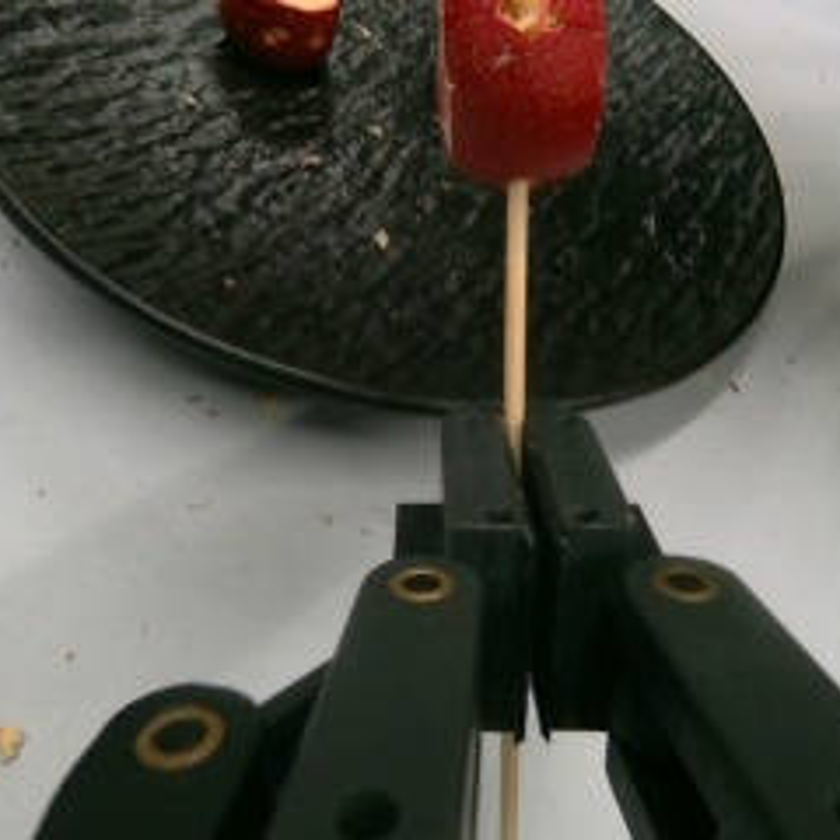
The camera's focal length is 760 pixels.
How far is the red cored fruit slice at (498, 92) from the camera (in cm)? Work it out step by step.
True size: about 1.9 cm
Endpoints: (439, 92), (603, 92)
Apparent size = 603 - 439 = 164 px
Depth = focal length * true size / apparent size = 760 * 1.9 / 164 = 8.8 cm
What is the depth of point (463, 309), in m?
0.163
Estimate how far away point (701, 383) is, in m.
0.189
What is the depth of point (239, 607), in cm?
13.0
